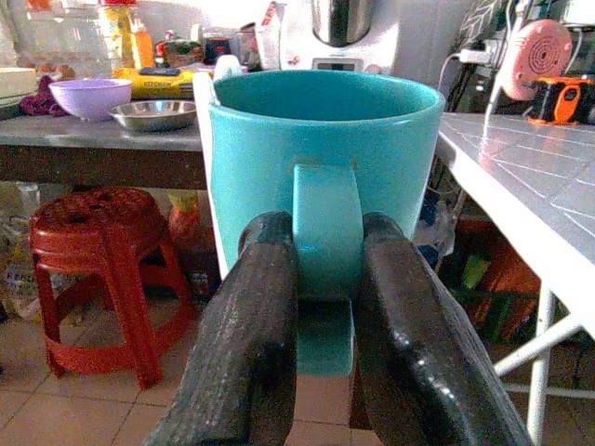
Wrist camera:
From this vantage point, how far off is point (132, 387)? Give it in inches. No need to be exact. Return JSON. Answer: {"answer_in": 39}
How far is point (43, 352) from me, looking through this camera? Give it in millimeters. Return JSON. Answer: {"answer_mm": 1098}
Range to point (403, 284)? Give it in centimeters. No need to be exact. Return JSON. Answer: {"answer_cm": 7}
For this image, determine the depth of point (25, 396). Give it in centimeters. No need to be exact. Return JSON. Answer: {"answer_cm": 97}
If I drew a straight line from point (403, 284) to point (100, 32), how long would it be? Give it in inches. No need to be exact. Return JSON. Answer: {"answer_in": 52}
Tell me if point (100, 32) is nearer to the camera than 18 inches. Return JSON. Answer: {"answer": false}
